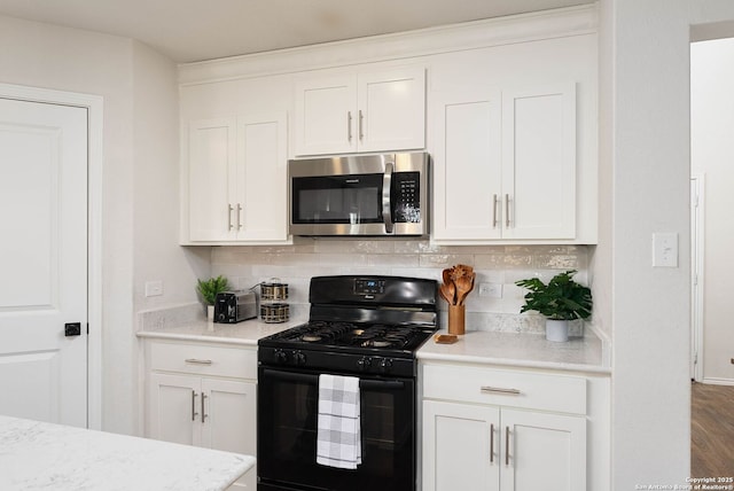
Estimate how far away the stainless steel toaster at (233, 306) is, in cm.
286.1
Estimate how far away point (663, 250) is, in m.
1.773
